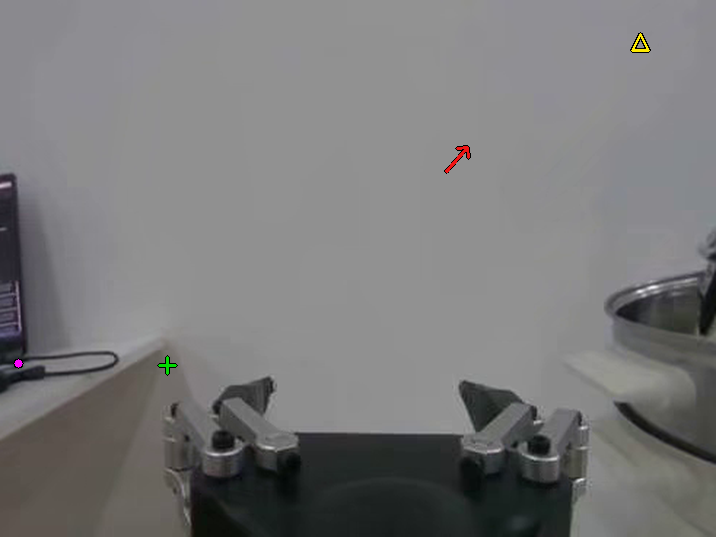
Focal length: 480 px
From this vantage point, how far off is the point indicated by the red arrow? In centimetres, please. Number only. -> 63.0
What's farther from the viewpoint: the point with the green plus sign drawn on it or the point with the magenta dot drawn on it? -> point with the green plus sign drawn on it
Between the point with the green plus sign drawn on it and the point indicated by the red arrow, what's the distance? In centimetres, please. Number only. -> 51.5
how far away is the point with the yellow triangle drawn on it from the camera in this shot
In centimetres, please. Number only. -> 60.5
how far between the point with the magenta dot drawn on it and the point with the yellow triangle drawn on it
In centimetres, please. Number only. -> 86.6
